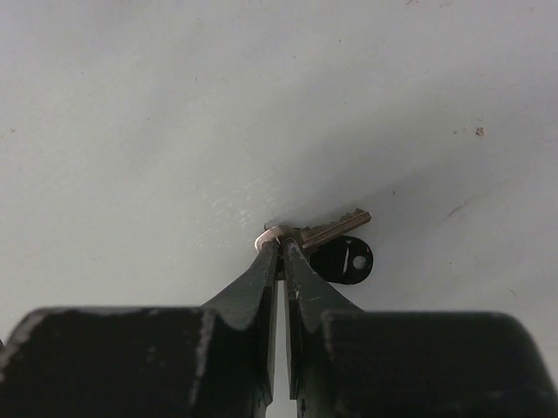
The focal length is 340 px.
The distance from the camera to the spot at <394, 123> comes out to 15.8cm.
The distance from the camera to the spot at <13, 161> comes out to 16.5cm.
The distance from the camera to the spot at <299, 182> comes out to 16.0cm.
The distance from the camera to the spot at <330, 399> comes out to 3.1cm.
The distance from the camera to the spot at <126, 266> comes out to 16.4cm.
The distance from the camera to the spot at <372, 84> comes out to 15.7cm.
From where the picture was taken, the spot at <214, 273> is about 16.3cm away.
